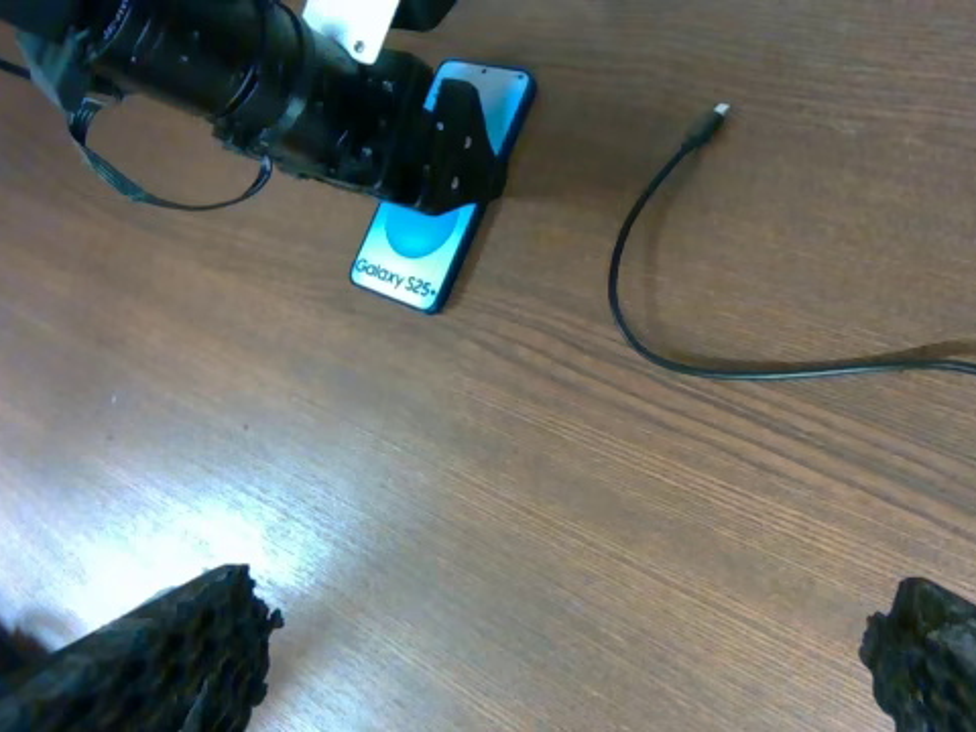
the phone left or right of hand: left
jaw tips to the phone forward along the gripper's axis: 32.0 centimetres
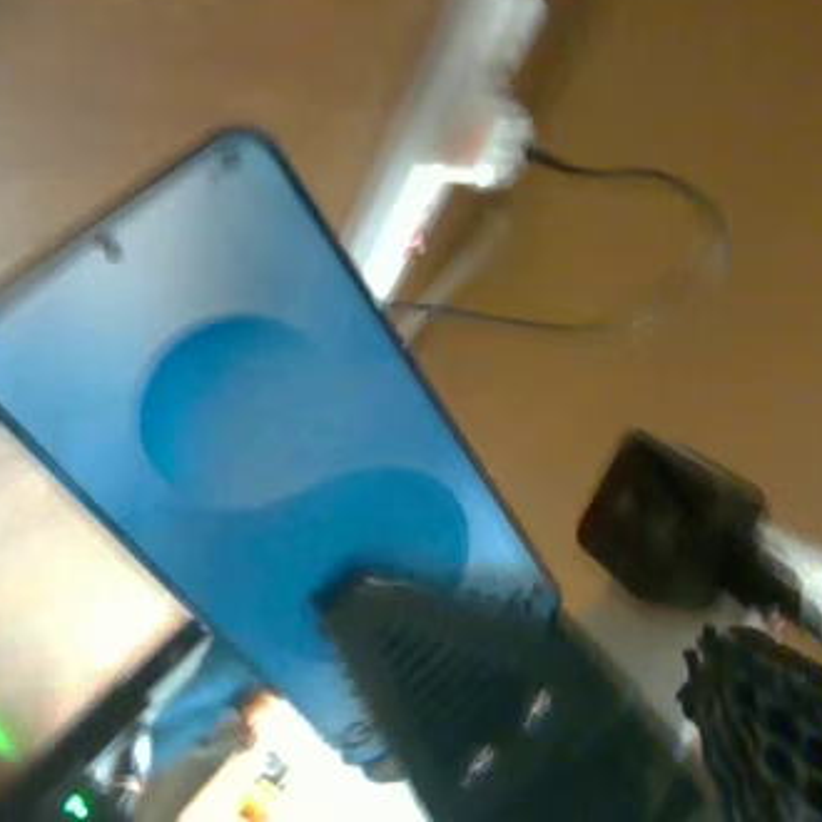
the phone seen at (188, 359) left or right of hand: left
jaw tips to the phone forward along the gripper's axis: 7.8 centimetres
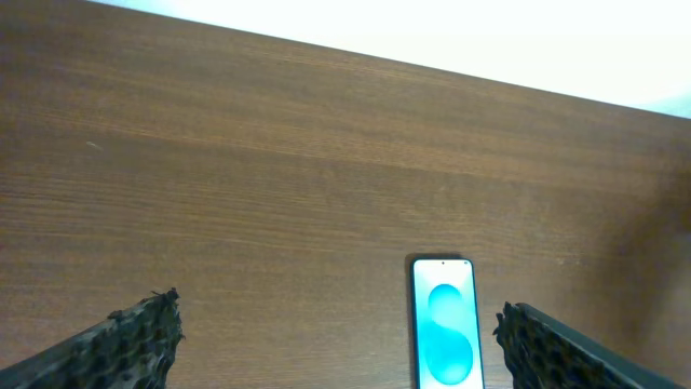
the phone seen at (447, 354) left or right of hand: right
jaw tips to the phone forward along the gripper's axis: 18.8 centimetres
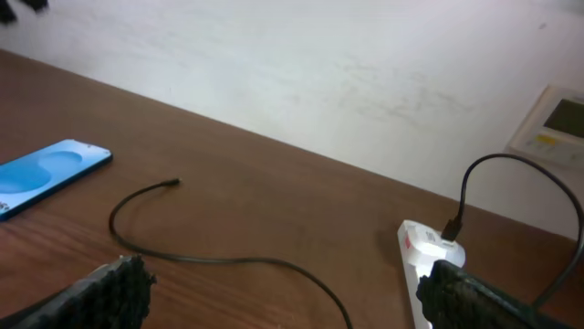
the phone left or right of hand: left
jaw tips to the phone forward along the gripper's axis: 23.2 centimetres
